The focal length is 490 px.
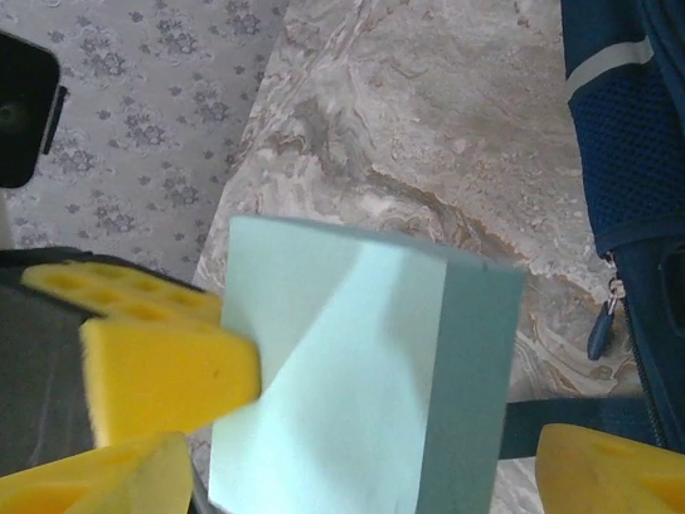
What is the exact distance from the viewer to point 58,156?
0.564m

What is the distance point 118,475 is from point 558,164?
248 millimetres

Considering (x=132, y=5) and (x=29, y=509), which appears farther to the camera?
(x=132, y=5)

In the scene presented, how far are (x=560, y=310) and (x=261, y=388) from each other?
7.01 inches

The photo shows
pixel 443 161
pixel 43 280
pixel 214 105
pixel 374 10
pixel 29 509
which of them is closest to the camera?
pixel 29 509

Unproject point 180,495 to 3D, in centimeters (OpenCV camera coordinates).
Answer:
(-3.0, 4.4, 9.1)

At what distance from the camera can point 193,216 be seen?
0.665 metres

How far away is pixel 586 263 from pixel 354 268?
183 millimetres

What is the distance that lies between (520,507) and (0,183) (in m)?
0.242

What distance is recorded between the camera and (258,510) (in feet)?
0.350

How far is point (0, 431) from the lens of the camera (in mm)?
112

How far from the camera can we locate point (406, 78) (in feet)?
1.231

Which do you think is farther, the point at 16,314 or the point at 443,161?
the point at 443,161

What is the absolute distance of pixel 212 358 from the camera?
106 millimetres

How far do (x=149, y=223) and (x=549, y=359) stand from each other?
0.542 m

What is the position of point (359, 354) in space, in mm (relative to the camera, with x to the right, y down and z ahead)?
(3, 17, 87)

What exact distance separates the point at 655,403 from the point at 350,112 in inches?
12.95

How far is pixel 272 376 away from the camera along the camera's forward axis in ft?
0.345

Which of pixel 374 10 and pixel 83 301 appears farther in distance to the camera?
pixel 374 10

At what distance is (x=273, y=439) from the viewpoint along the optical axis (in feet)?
0.340

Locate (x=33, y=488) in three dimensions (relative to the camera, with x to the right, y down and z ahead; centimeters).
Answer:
(-4.5, 3.3, 7.2)

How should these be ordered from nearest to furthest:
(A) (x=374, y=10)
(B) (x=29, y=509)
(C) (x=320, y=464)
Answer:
(B) (x=29, y=509) < (C) (x=320, y=464) < (A) (x=374, y=10)

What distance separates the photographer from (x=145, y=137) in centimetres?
60.5
